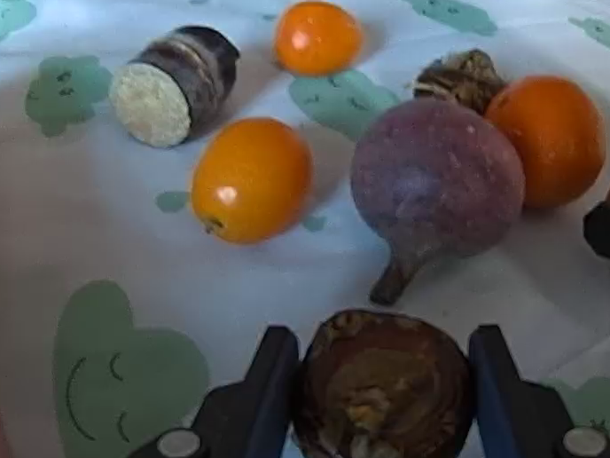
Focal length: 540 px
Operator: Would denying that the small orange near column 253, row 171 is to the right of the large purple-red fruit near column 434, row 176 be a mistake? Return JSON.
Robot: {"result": "no"}
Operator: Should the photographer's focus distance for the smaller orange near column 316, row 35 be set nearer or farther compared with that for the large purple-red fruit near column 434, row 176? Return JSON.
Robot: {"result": "farther"}
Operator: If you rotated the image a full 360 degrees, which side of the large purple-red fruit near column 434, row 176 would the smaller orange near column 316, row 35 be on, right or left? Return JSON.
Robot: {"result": "left"}
